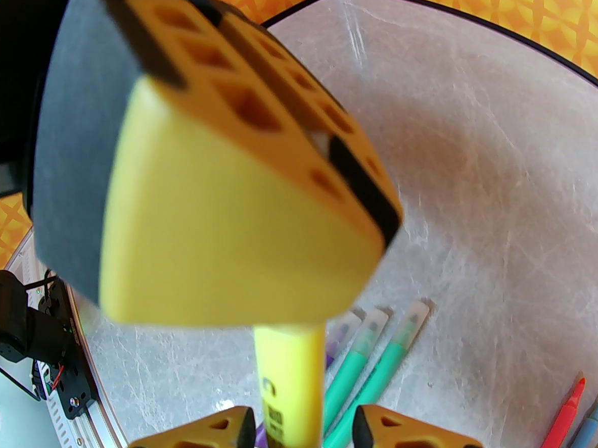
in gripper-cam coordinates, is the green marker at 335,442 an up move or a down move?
down
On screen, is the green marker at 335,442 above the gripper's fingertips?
no
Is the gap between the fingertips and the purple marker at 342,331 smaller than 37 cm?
yes
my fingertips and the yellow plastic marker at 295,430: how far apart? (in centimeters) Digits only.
1.7
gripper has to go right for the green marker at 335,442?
yes
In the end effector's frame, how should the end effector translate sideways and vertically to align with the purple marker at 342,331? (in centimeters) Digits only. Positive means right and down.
(3.5, 9.3)
